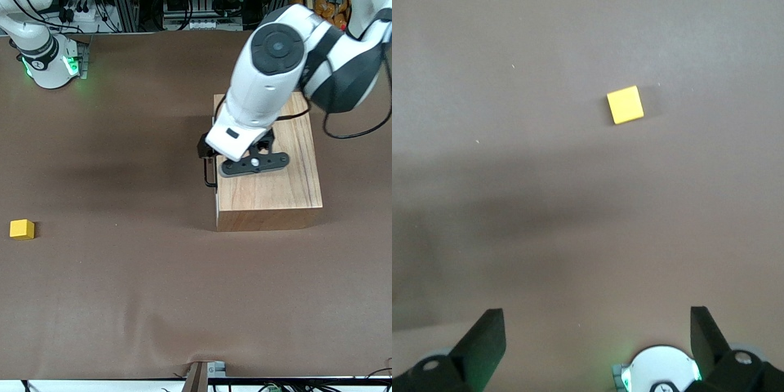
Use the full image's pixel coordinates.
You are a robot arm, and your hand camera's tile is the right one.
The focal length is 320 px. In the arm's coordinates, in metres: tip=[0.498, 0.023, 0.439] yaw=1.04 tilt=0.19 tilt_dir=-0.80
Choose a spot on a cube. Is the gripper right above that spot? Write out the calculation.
Cube: at (624, 104)
Where the gripper would land: (621, 159)
Error right in the image ~ 0.007 m
Error up in the image ~ 0.097 m
Image right, in the arm's axes = (cos(yaw), sin(yaw)) = (cos(1.04), sin(1.04)) = (0.506, 0.862)
Image up, in the arm's axes = (-sin(yaw), cos(yaw)) = (-0.862, 0.506)
Move = error right * image right + error up * image up = 0.007 * (0.506, 0.862) + 0.097 * (-0.862, 0.506) = (-0.080, 0.055) m
Goal = tip + move = (0.498, 0.023) + (-0.080, 0.055) = (0.418, 0.078) m
Distance to move = sqrt((-0.080)**2 + 0.055**2) = 0.097 m
Lined up (within 0.02 m)? 0.097 >= 0.02, so no
